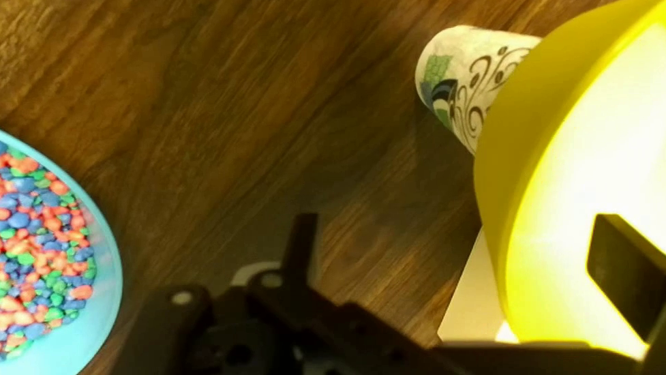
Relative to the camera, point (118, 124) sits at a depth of 279 millimeters.
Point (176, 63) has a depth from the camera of 273 millimeters.
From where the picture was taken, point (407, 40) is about 308 millimeters away.
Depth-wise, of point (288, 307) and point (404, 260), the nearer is point (288, 307).
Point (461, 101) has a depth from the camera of 263 millimeters.
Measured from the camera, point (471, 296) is 445 millimeters away.
